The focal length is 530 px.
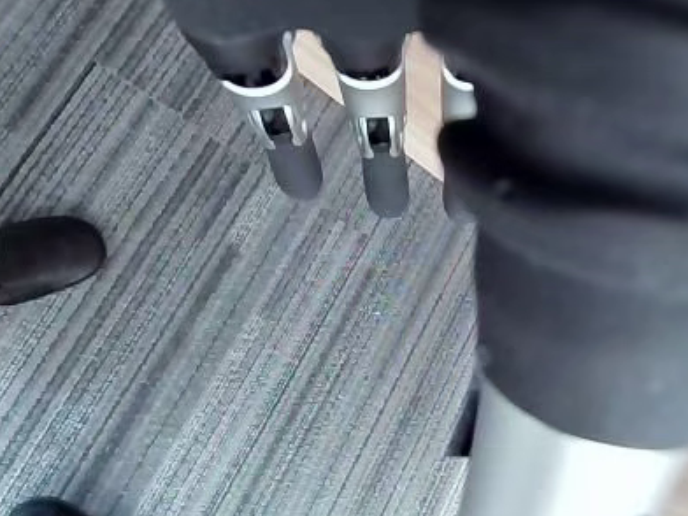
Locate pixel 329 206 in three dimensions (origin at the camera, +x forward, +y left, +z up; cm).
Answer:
(65.6, 1.5, 6.1)

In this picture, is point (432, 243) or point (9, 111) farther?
point (432, 243)

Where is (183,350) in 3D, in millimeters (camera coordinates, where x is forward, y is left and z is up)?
(599, 166, -100)

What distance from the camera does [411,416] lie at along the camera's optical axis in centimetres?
65.4

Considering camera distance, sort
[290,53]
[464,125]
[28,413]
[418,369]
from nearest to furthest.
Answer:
[464,125] < [290,53] < [28,413] < [418,369]

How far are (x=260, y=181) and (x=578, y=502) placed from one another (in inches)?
23.88

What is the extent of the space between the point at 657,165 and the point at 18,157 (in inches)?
24.95

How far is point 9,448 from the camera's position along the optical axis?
0.553 metres

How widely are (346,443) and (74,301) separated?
0.320 metres

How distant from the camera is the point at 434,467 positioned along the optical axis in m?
0.655

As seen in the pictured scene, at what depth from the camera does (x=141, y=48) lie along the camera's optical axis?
0.618 metres

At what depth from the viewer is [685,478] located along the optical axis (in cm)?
36.8

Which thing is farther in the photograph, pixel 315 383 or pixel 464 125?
pixel 315 383

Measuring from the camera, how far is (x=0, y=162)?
1.892ft

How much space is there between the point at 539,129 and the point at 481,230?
0.041ft

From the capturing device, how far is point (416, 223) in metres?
0.684

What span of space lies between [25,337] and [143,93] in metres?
0.267

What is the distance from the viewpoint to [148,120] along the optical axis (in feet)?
2.011

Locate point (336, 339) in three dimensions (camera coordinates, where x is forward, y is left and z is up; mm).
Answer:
(641, 8, -98)

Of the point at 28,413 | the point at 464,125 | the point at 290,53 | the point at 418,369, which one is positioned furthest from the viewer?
the point at 418,369

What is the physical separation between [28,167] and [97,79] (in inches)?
4.28

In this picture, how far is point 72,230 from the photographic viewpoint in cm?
57.0

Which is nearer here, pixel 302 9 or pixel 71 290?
pixel 302 9
